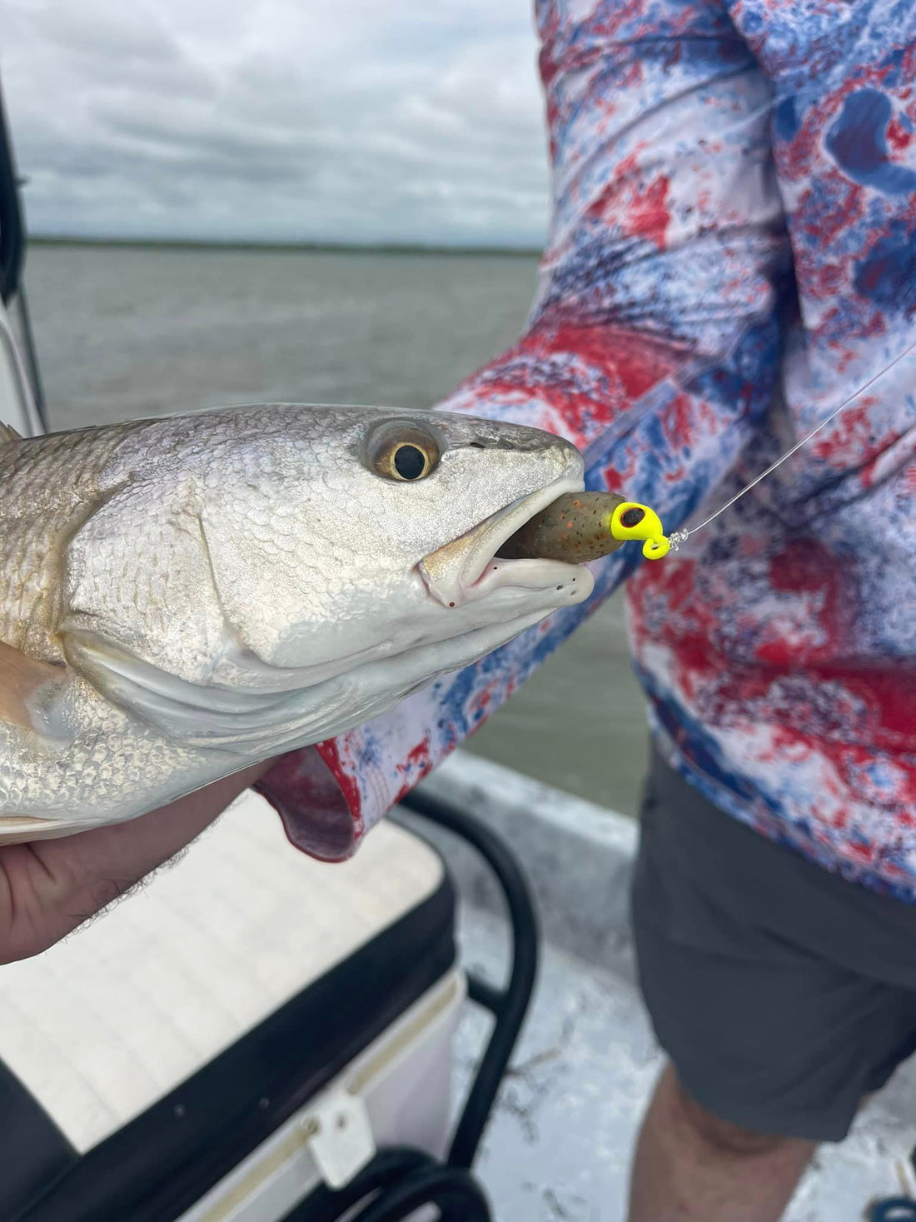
For the fishing lure at <588, 529>, the width is 0.8 inches.
From where the picture was taken, the fishing lure at <588, 529> is about 14.0 inches away.
